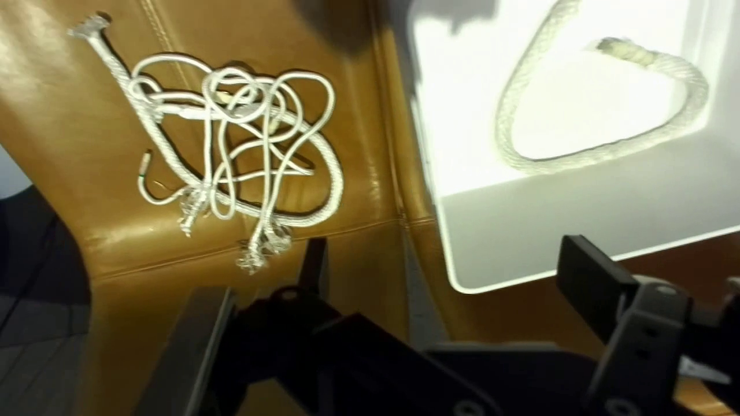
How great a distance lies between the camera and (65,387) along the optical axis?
145.3 centimetres

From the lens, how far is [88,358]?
1.577 feet

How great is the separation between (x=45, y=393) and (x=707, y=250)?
73.24 inches

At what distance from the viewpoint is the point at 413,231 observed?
21.56 inches

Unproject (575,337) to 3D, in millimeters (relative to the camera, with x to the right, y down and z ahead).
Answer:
(217, 136, 447)

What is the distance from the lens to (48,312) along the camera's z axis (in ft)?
5.084

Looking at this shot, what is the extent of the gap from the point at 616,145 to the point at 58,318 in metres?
1.858

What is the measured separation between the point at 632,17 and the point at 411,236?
1.104ft

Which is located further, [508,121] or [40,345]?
[40,345]

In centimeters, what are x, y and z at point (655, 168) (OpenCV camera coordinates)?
(33.9, -4.7, 50.2)

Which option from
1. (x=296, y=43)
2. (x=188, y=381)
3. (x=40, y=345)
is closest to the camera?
(x=188, y=381)

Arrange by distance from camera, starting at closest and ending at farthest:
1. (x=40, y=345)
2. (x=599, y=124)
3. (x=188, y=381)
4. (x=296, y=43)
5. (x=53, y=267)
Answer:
(x=188, y=381)
(x=296, y=43)
(x=599, y=124)
(x=53, y=267)
(x=40, y=345)

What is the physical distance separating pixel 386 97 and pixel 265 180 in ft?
0.584

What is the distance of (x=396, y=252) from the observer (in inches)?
20.06

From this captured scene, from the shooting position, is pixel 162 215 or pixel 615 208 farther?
pixel 162 215

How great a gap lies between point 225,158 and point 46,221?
1207 millimetres

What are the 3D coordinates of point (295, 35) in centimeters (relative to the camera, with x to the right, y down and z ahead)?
(-7.5, -17.8, 43.6)

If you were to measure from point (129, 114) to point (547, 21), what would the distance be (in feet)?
1.492

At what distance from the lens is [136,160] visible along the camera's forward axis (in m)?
0.501

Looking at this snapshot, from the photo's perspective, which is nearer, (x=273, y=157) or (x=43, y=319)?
(x=273, y=157)

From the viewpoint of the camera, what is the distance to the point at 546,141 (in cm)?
50.5

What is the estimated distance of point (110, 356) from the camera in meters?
0.479

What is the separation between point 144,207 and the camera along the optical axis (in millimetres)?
534
